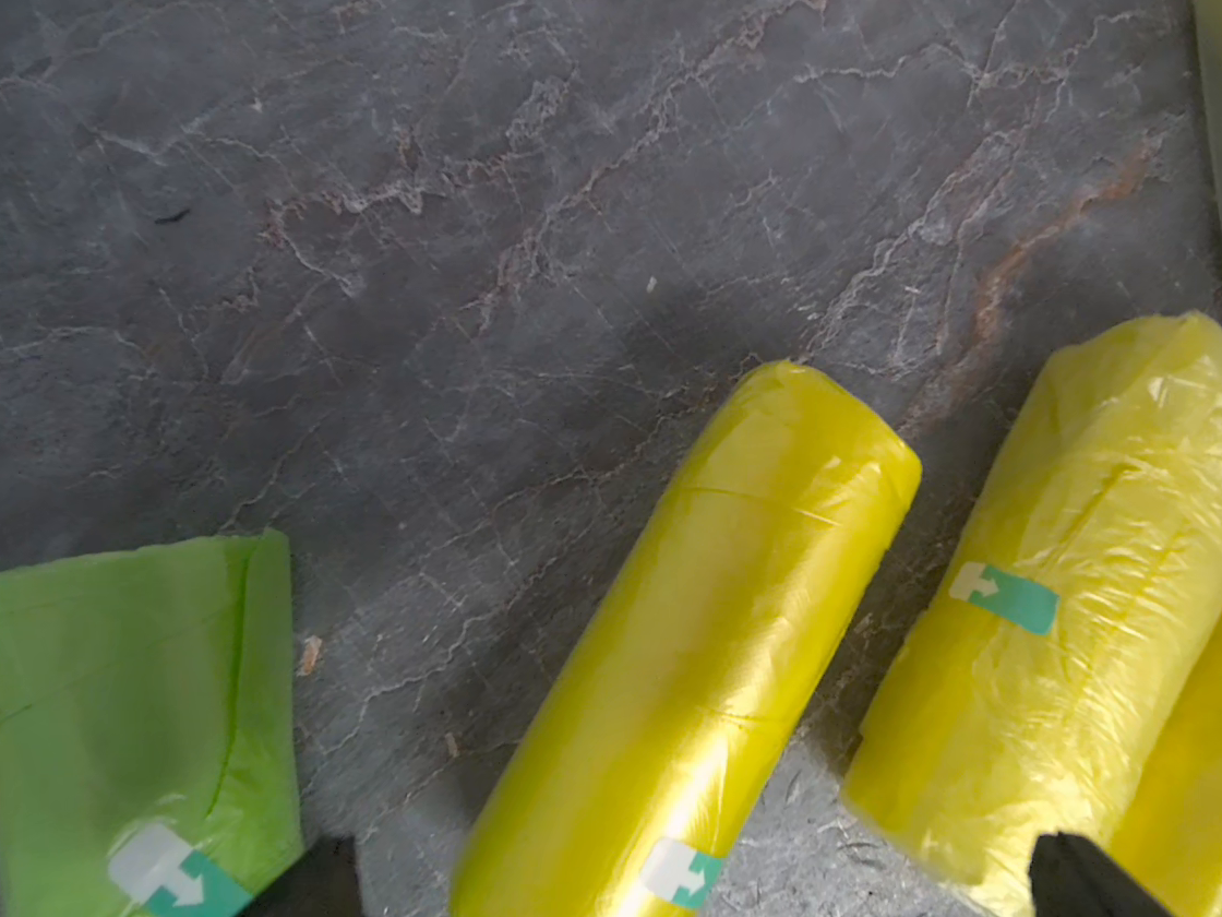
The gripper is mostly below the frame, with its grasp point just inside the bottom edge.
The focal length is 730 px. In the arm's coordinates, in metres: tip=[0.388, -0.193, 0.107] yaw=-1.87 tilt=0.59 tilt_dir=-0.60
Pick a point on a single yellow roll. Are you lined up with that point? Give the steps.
Single yellow roll: at (685, 685)
Spot straight below the gripper: (637, 774)
Offset right in the picture ≈ 0.010 m
Offset up in the picture ≈ 0.016 m
Picture right, in the arm's axes = (cos(yaw), sin(yaw)) = (cos(-1.87), sin(-1.87)) = (-0.295, -0.956)
Picture up, in the arm's axes = (-sin(yaw), cos(yaw)) = (0.956, -0.295)
Move = offset right * picture right + offset up * picture up = 0.010 * (-0.295, -0.956) + 0.016 * (0.956, -0.295) = (0.012, -0.014) m
New position = tip + move = (0.388, -0.193) + (0.012, -0.014) = (0.400, -0.207) m
Distance to move = sqrt(0.012^2 + (-0.014)^2) = 0.018 m
Lined up (within 0.02 m)? 0.018 < 0.02, so yes
